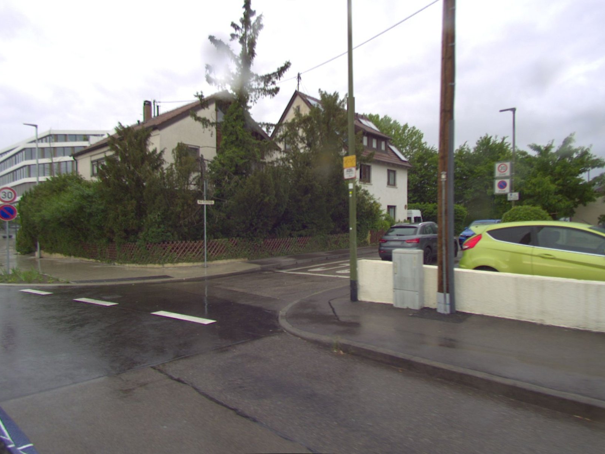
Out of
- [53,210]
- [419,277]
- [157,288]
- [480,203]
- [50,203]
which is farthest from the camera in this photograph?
[480,203]

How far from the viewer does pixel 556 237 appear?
665 cm

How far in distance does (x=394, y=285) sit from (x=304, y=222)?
38.3 ft

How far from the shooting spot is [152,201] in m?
14.1

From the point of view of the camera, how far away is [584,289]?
4.86m

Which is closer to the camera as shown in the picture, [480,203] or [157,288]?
[157,288]

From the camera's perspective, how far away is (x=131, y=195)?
14.8 metres

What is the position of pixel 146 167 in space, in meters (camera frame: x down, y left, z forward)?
(-2.14, 5.74, 13.75)

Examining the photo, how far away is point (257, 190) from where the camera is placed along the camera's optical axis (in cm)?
1457

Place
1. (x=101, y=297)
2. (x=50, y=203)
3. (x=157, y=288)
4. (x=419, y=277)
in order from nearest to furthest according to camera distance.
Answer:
1. (x=419, y=277)
2. (x=157, y=288)
3. (x=101, y=297)
4. (x=50, y=203)

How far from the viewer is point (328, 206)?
62.2 ft

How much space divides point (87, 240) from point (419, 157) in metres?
34.9

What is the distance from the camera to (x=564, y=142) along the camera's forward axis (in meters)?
15.8

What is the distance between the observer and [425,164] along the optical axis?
143ft

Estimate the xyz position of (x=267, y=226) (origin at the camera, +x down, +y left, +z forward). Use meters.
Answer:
(-0.05, 1.49, 15.91)

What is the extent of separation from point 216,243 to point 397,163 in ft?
67.8

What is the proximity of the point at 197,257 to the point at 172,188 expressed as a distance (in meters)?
2.67

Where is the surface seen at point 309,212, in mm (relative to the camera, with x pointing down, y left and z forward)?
(-662, -311, 18252)

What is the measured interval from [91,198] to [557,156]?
20109 millimetres

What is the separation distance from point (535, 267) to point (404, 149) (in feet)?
121

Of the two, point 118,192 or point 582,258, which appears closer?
point 582,258

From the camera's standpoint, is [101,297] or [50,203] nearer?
[101,297]

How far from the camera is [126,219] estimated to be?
1443cm
